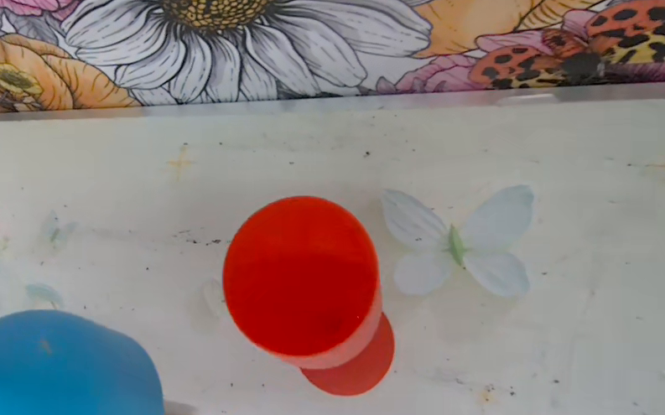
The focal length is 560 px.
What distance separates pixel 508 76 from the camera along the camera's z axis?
1.723 feet

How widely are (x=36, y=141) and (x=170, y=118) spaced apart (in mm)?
169

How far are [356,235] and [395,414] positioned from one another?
0.173 m

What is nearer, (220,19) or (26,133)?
(220,19)

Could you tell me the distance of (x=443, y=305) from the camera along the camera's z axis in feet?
1.500

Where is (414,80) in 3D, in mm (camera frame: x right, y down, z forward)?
(62, -101, 534)

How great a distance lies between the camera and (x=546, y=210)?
0.476 m

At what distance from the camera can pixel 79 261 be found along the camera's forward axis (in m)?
0.513

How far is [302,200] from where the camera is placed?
0.322 metres

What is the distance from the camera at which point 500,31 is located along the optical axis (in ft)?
1.562

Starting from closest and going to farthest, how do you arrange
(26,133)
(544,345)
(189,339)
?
(544,345), (189,339), (26,133)

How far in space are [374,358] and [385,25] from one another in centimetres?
23.8

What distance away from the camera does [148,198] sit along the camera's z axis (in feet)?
1.731

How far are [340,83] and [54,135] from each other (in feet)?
1.026

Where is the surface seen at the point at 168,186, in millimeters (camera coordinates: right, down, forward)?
(-160, -18, 530)

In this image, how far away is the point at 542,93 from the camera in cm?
52.2

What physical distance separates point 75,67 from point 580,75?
44.6 centimetres

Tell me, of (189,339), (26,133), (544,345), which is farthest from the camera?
(26,133)

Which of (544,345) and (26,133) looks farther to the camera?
(26,133)

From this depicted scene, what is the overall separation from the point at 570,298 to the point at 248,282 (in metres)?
0.237

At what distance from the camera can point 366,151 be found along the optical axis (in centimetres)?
51.4

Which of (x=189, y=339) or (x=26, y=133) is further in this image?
(x=26, y=133)

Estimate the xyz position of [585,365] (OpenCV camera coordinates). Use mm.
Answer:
(155, 98, 433)
